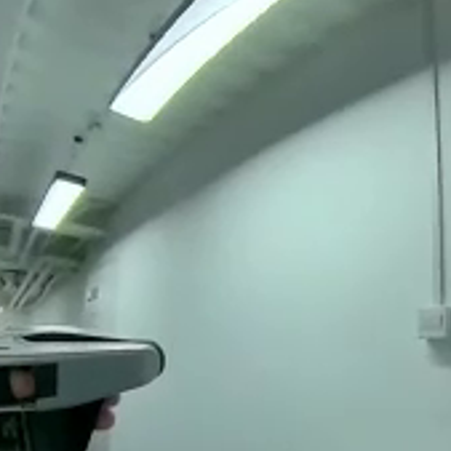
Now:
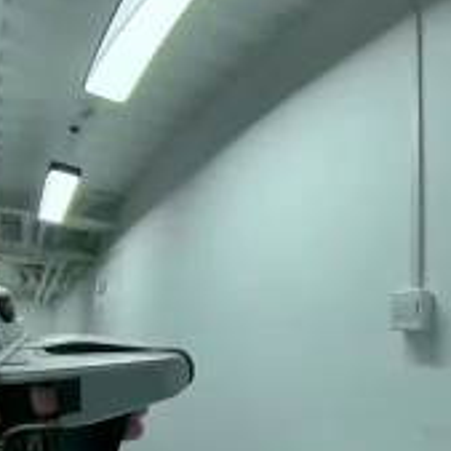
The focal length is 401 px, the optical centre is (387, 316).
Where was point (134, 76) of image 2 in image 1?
[163, 99]
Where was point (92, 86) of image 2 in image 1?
[118, 105]
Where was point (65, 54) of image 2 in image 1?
[79, 69]
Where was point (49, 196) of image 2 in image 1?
[50, 203]
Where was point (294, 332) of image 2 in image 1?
[322, 339]
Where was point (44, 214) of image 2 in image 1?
[39, 221]
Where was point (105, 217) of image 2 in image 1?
[96, 224]
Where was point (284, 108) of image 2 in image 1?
[302, 136]
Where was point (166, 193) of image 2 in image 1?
[170, 205]
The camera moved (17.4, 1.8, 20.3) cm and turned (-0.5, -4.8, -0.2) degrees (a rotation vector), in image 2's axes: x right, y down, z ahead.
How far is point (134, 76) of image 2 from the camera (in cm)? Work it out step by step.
Same point in image 1: (163, 99)
Lens distortion: too large to triangulate
Estimated depth ≈ 126.2 cm
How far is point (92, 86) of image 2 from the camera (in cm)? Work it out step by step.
Same point in image 1: (118, 105)
Lens distortion: too large to triangulate
Estimated depth ≈ 127.8 cm
